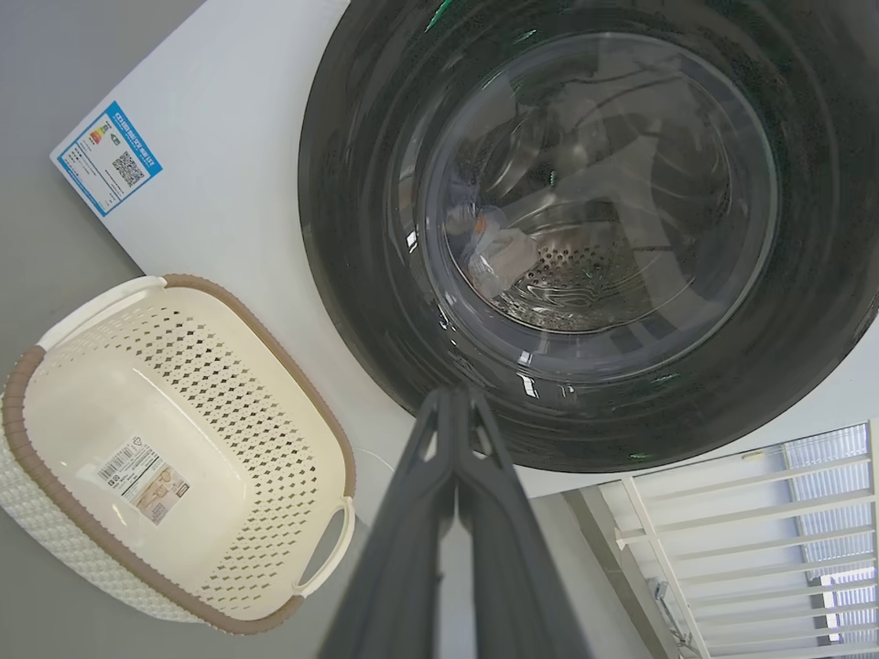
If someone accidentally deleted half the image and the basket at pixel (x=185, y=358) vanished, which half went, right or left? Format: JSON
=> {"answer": "left"}
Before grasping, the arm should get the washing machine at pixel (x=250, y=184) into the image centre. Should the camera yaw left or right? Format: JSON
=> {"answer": "left"}
